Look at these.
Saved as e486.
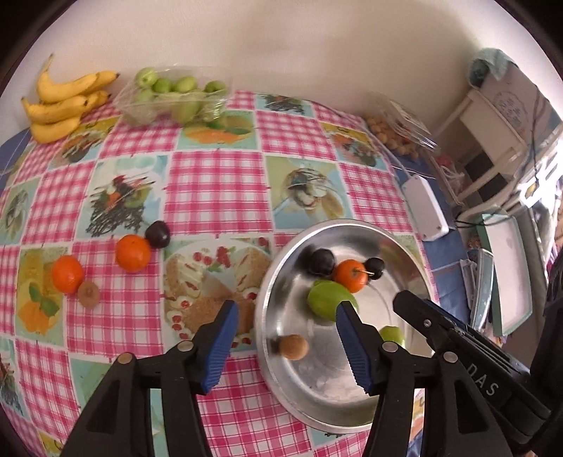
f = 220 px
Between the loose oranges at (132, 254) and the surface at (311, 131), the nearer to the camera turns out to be the loose oranges at (132, 254).
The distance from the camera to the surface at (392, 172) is 361 millimetres.
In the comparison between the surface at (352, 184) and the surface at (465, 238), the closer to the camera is the surface at (352, 184).
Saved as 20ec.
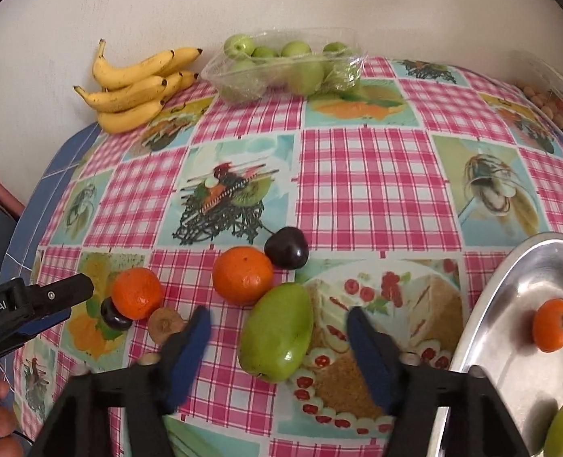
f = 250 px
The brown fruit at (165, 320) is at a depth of 136 millimetres.
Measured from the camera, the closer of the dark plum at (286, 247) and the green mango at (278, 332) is the green mango.
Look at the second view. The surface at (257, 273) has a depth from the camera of 135 millimetres.
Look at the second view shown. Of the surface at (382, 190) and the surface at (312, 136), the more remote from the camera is the surface at (312, 136).
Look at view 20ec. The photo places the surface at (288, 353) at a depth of 108 millimetres.
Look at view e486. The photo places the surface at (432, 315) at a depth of 107 millimetres.
